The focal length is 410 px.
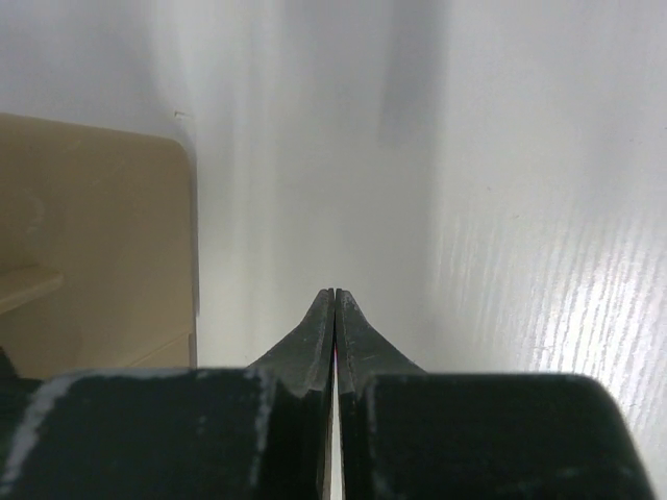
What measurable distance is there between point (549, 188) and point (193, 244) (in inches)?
7.00

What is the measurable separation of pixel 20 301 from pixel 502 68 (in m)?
0.189

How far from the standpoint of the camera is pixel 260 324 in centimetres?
22.3

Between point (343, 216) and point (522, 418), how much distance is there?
6.66 inches

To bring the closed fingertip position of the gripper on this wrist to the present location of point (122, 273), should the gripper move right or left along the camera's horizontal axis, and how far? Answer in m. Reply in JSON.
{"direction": "left", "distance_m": 0.087}

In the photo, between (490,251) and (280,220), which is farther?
(280,220)

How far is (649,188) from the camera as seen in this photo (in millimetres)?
155

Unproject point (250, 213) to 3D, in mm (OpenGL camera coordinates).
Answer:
(-46, 21, -213)

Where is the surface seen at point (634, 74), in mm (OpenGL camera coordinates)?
(111, 67, -151)

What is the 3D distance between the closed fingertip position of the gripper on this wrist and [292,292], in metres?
0.068

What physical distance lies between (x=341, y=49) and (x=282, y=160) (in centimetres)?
5.8

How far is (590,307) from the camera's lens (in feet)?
0.556

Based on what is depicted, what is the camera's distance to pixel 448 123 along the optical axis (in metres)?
0.175

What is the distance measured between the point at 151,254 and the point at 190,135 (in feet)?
0.236

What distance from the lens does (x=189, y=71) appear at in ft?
0.690

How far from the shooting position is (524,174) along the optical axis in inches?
6.64

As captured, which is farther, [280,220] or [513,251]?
[280,220]

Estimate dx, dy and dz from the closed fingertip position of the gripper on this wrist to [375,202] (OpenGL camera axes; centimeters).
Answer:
(1.9, 4.0, -4.2)

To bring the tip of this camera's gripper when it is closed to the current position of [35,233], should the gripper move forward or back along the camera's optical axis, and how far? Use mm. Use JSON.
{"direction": "back", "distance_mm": 23}

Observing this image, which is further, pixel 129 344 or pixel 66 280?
pixel 129 344

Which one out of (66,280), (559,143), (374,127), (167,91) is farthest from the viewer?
(167,91)

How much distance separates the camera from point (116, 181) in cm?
15.8

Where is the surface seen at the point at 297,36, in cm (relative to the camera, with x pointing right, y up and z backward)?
(-1.9, 10.0, -18.9)

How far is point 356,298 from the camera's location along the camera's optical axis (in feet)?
0.666

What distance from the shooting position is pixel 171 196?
0.642 ft

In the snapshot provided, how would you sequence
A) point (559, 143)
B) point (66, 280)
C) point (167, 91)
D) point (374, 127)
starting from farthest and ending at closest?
point (167, 91) → point (374, 127) → point (559, 143) → point (66, 280)

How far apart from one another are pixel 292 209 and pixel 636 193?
0.484ft
